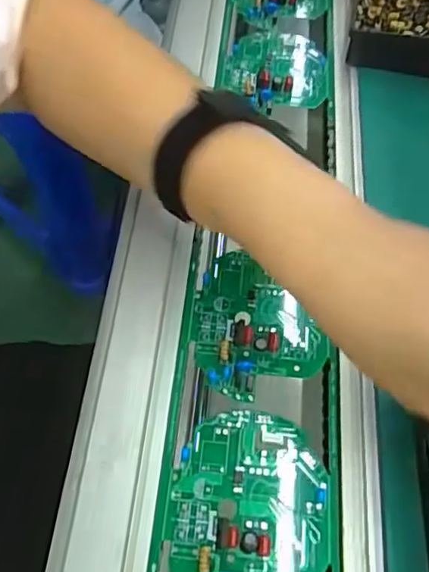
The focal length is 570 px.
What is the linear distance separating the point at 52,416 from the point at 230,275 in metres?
0.25

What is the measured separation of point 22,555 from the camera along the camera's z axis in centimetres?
50.7

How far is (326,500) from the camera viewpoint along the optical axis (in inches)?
12.34

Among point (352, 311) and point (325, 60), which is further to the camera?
point (325, 60)

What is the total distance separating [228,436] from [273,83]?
267mm

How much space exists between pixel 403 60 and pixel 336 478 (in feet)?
1.00

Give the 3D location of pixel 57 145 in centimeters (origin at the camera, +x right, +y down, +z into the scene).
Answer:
(-25.8, -23.2, 91.8)

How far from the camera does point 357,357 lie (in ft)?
0.77

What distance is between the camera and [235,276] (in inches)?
14.56

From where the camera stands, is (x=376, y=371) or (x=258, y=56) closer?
(x=376, y=371)

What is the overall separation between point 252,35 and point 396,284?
12.73 inches

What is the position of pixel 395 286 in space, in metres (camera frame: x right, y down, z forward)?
(0.073, 0.000, 0.226)

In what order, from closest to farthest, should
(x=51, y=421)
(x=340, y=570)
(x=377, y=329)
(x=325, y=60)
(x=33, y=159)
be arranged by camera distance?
(x=377, y=329) → (x=340, y=570) → (x=325, y=60) → (x=51, y=421) → (x=33, y=159)

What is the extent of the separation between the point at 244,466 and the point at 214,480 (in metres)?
0.02

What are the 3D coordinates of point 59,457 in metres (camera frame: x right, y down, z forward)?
(-0.133, 0.145, 0.516)

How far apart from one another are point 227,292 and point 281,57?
0.22m

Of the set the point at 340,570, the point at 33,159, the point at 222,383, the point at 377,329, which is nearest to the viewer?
the point at 377,329

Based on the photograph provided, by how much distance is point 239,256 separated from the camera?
0.37 m

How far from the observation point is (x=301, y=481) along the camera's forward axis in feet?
1.04

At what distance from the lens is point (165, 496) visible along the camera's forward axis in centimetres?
31.8

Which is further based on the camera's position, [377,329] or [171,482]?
[171,482]

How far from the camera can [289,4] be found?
18.57 inches

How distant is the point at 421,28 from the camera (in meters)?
0.41
